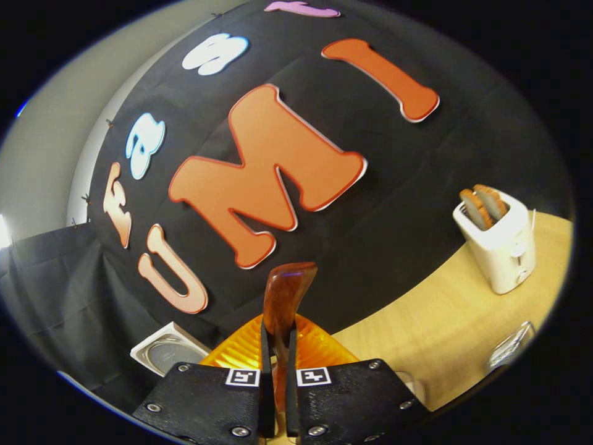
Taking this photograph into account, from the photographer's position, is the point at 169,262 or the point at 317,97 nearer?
the point at 317,97

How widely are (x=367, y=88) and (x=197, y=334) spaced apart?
97.4 cm

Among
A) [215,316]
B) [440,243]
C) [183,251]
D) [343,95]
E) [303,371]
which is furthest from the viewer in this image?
[215,316]

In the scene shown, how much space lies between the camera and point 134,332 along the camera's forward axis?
0.571 metres

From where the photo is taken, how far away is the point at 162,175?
0.415 metres

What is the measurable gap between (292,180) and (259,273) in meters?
0.248

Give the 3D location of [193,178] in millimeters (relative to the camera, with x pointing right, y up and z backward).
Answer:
(-227, 114, -389)

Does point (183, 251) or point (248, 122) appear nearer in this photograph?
point (248, 122)

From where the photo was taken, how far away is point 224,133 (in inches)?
14.22

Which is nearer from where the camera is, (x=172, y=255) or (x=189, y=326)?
(x=172, y=255)

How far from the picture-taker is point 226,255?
1.421 feet

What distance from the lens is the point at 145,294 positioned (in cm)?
56.1

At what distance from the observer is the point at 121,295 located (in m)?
0.684

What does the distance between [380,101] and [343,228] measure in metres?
0.316

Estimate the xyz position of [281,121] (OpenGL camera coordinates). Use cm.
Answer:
(-2.3, 22.1, -33.6)

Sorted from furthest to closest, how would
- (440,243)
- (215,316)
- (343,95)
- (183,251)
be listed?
(215,316), (183,251), (440,243), (343,95)

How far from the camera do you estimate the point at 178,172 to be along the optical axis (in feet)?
1.298

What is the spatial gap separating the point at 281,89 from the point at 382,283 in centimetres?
53.9

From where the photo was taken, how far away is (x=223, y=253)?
17.06 inches

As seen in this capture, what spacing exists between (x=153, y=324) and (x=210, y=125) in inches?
39.32

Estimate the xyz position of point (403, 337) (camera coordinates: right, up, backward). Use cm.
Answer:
(26.9, -30.6, -34.8)

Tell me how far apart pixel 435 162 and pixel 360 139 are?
0.589 ft

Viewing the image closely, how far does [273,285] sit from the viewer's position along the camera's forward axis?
9.5 cm
